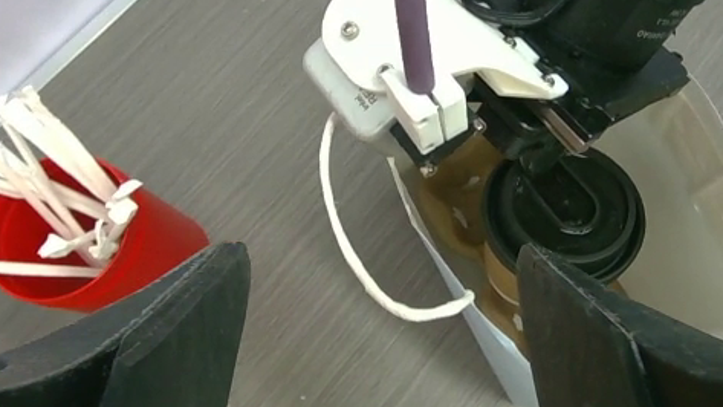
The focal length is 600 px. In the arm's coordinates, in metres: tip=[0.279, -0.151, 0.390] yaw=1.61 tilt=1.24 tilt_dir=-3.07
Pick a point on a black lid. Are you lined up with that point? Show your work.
Black lid: at (578, 210)
Going straight down, the gripper lands at: (430, 363)
Offset right in the image ≈ 0.087 m
Offset up in the image ≈ 0.062 m
Image right, in the arm's axes = (cos(yaw), sin(yaw)) = (cos(1.61), sin(1.61)) = (-0.039, 0.999)
Image up, in the arm's axes = (-sin(yaw), cos(yaw)) = (-0.999, -0.039)
Move = offset right · image right + offset up · image up = 0.087 · (-0.039, 0.999) + 0.062 · (-0.999, -0.039) = (-0.065, 0.084) m
Goal = tip + move = (0.279, -0.151) + (-0.065, 0.084) = (0.214, -0.067) m
Length of the move = √((-0.065)² + 0.084²) = 0.106 m
Lined up (within 0.02 m)? 0.106 ≥ 0.02, so no
